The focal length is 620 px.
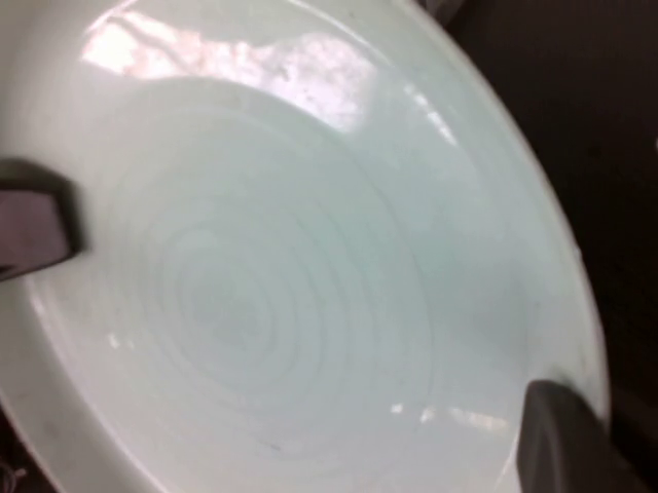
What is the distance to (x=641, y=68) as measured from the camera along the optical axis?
409 mm

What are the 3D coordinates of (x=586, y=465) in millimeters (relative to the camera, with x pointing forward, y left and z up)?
(85, -35, -28)

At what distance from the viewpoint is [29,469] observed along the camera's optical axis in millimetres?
384

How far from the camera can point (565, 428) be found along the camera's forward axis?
0.095 meters

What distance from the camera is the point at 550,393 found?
0.107 meters

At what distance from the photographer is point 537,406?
10.8 cm

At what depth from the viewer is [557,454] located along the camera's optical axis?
0.092m

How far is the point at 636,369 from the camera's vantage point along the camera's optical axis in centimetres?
34.8

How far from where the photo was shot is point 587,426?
9.5cm

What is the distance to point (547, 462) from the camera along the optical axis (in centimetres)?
9.8
